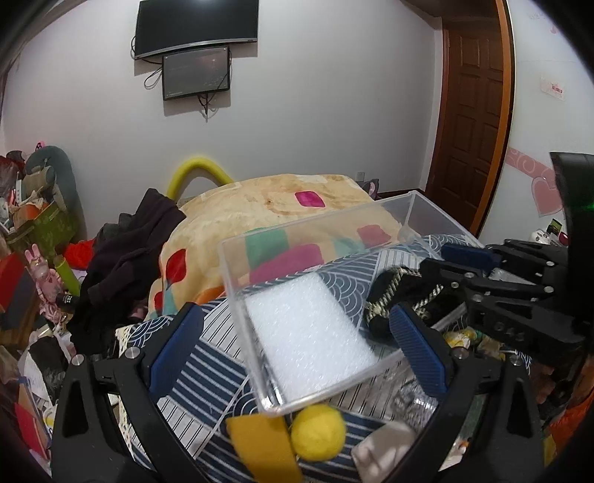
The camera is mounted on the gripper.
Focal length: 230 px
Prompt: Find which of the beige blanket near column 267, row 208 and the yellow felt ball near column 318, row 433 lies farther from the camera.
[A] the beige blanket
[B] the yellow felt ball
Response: A

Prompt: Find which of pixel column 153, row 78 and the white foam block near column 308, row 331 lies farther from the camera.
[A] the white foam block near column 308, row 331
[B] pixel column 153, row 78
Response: B

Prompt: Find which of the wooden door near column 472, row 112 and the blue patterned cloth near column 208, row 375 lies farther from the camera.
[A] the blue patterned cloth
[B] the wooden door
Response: B

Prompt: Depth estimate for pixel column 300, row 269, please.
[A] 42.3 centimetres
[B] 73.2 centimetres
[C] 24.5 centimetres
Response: C

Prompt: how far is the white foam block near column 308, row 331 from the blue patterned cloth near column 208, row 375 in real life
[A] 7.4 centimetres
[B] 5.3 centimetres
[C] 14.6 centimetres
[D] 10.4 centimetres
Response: D

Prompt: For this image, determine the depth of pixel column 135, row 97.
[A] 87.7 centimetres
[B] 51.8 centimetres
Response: A

